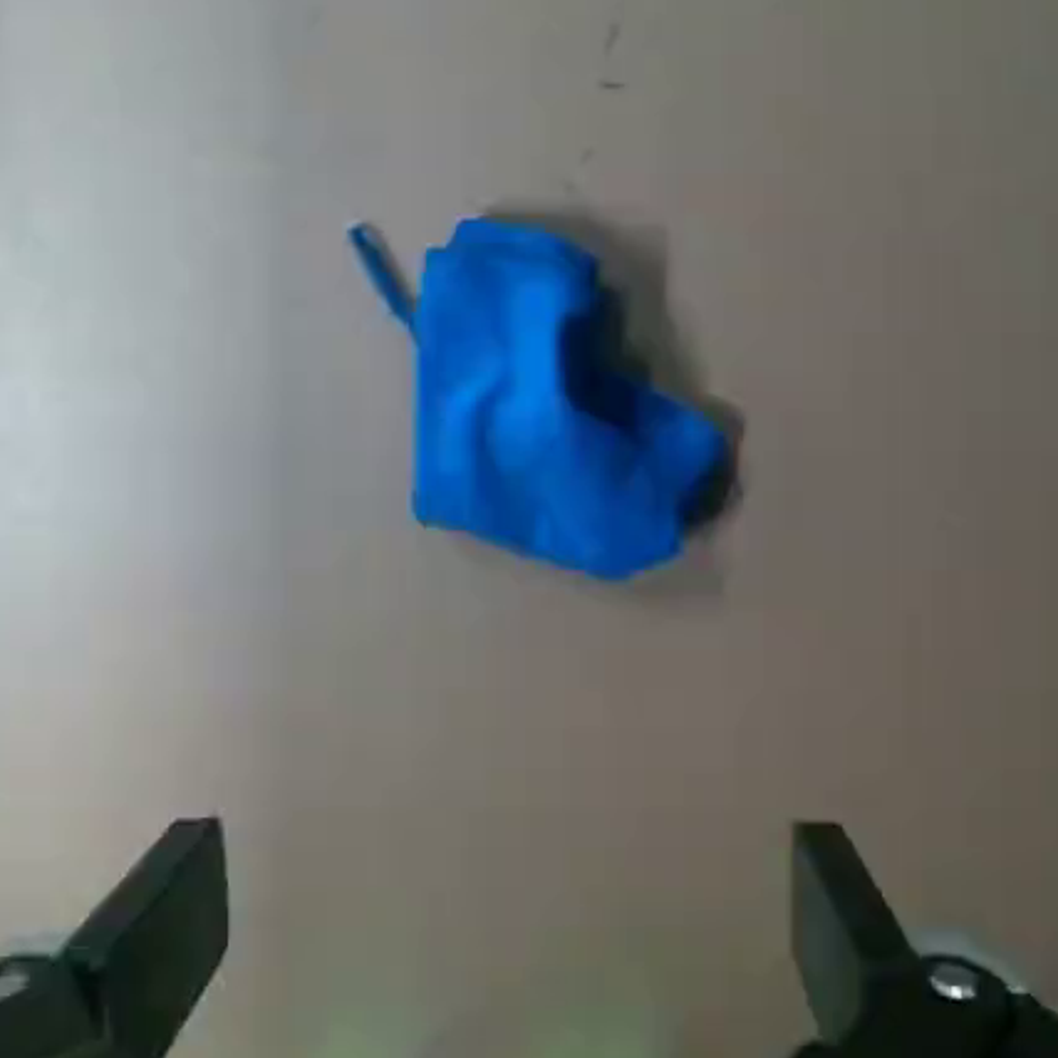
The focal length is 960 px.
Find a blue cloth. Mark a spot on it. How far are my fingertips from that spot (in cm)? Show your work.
Where the fingertips would meet: at (515, 831), depth ≈ 15.6 cm
Blue cloth: at (543, 427), depth ≈ 38.2 cm
Forward = object depth - fingertip depth = 38.2 - 15.6 = 22.6 cm
Right of the fingertips ≈ -0.1 cm
Down from the fingertips ≈ -8.1 cm
Straight-line distance = sqrt(forward^2 + right^2 + down^2) = sqrt(22.6^2 + (-0.1)^2 + (-8.1)^2) = 24.0 cm
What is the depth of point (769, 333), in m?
0.41
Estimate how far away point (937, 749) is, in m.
0.47
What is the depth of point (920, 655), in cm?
45.6
